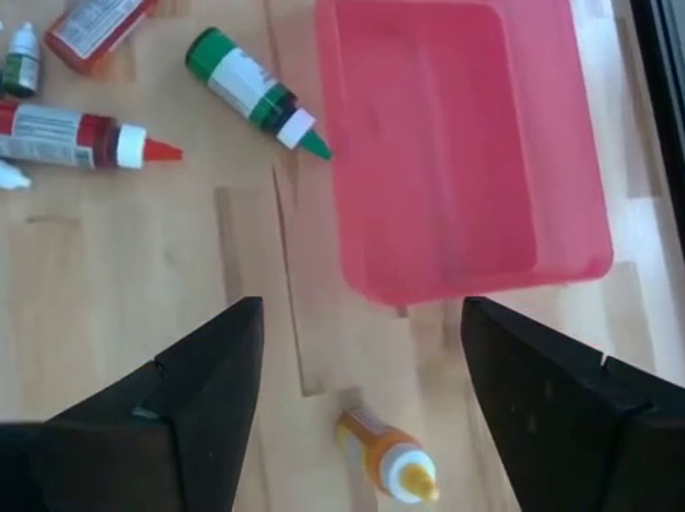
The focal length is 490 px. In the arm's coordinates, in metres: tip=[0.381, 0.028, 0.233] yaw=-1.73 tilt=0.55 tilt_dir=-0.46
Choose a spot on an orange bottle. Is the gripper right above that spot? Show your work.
Orange bottle: at (384, 452)
Spot straight below the gripper: (280, 325)
Offset right in the picture ≈ 0.053 m
Offset up in the picture ≈ -0.070 m
Picture right, in the arm's axes = (cos(yaw), sin(yaw)) = (cos(-1.73), sin(-1.73)) = (-0.159, -0.987)
Picture up, in the arm's axes = (-sin(yaw), cos(yaw)) = (0.987, -0.159)
Move = offset right * picture right + offset up * picture up = 0.053 * (-0.159, -0.987) + (-0.070) * (0.987, -0.159) = (-0.078, -0.041) m
Target = tip + move = (0.381, 0.028) + (-0.078, -0.041) = (0.303, -0.013) m
Distance to move = sqrt((-0.078)^2 + (-0.041)^2) = 0.088 m
Lined up (within 0.02 m)? 0.088 >= 0.02, so no
